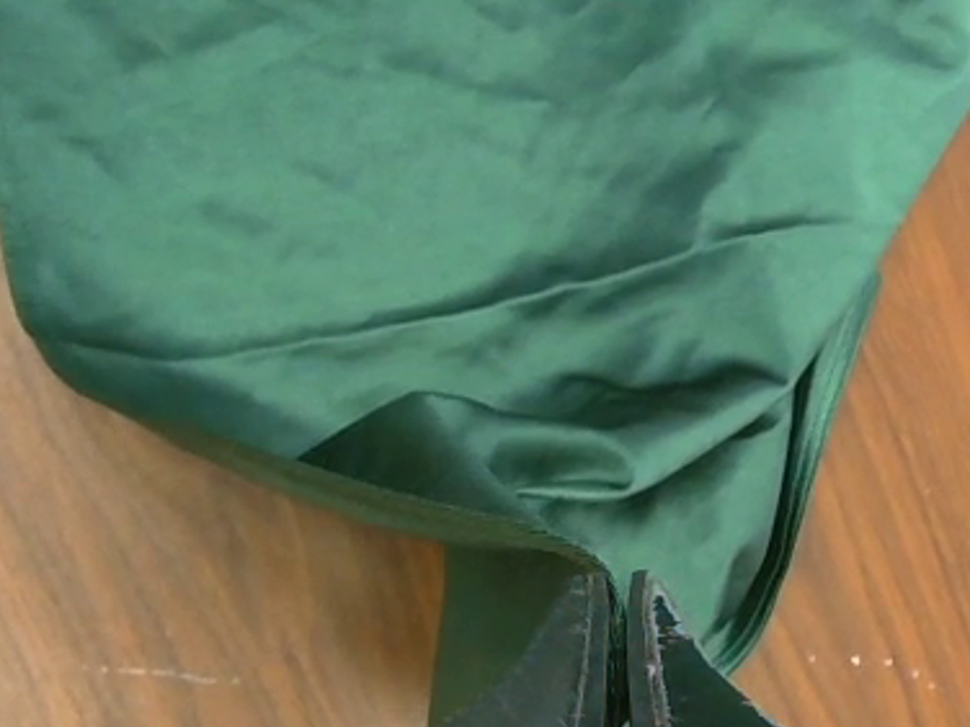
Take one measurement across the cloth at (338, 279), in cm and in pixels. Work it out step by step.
Actual size: about 29.3 cm
Edges: (11, 279), (878, 279)
Apparent size = 878 - 11 = 867 px
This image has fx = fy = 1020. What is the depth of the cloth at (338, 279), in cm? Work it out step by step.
Distance from the camera = focal length * actual size / apparent size = 1020 * 29.3 / 867 = 34.5 cm
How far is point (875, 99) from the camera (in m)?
0.393
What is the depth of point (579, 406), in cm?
34.5
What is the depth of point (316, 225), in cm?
32.8
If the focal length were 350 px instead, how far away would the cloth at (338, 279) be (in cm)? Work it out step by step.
Distance from the camera = focal length * actual size / apparent size = 350 * 29.3 / 867 = 11.8 cm
